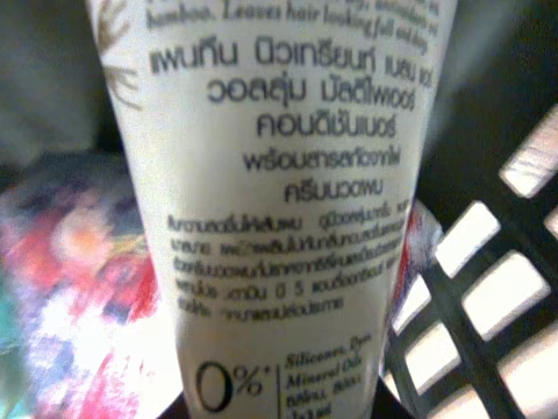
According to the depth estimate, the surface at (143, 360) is 109 mm from the camera.
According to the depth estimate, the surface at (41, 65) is 110 mm from the camera.
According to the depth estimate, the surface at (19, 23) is 103 mm from the camera.
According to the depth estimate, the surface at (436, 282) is 125 mm from the camera.
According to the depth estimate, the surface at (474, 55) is 102 mm from the camera.
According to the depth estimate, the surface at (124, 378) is 112 mm from the camera.
